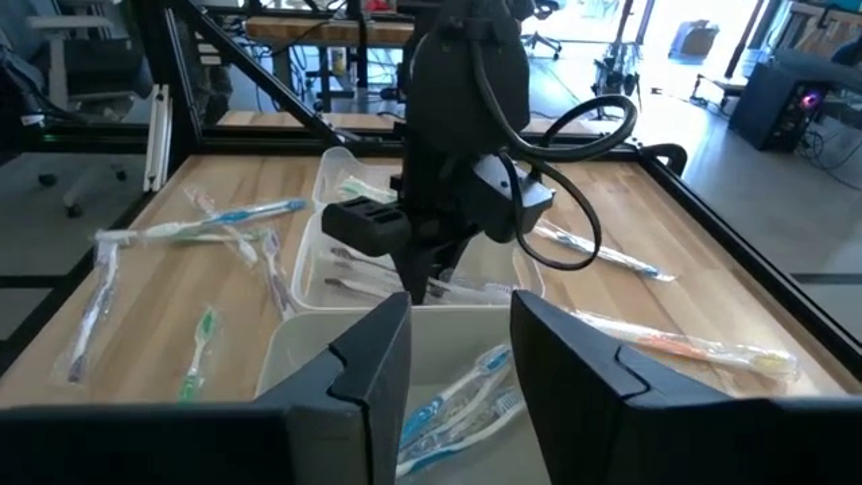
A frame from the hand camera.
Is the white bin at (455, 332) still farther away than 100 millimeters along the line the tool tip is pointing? yes
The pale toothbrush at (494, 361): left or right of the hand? Right.
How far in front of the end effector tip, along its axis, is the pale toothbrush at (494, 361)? 16.6 centimeters.
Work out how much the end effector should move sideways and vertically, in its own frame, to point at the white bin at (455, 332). 0.9 centimeters right; 12.2 centimeters down.
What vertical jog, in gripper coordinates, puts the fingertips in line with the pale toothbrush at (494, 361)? 13.5 centimeters down.
